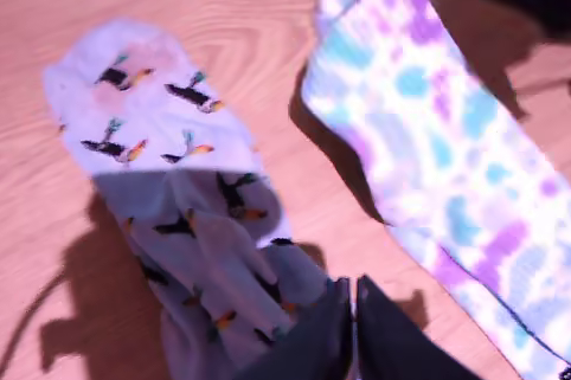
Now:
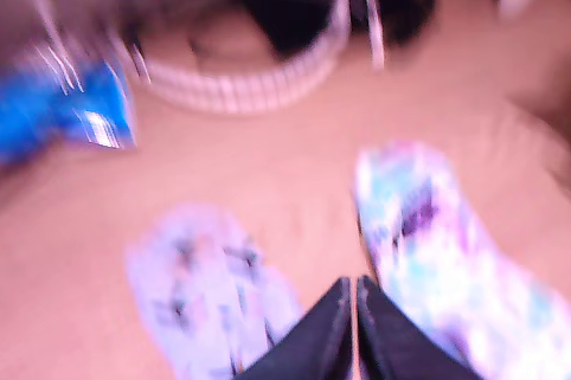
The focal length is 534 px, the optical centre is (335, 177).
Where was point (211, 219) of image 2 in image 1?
[152, 46]
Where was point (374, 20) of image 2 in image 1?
out of view
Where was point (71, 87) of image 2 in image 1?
out of view
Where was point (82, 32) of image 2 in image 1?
out of view
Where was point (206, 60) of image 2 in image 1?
out of view
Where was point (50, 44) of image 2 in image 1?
out of view
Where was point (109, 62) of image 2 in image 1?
out of view
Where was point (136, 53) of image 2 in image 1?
out of view
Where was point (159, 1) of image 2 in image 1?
out of view
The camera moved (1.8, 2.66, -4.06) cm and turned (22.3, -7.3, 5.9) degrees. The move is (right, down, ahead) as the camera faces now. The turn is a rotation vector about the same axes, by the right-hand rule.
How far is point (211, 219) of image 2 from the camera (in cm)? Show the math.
Match in image 1: (152, 46)
Lens distortion: small
With the camera's turn undone = (152, 46) rotated by (-22.3, 7.3, -5.9) degrees = (226, 273)
Shift in y = 273 - 219 = 54 px
Pixels from centre = 273 - 177 = 96 px
Depth = (focal length * move down - pixels from centre * move ahead) / shift = (534 * 2.66 - 96 * (-4.06)) / 54 = (1420.44 - (-389.76)) / 54 = 1810.2 / 54 = 33.5 cm
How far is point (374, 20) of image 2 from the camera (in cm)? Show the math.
Match in image 1: out of view, so can't triangulate
Estimated depth: about 51.4 cm
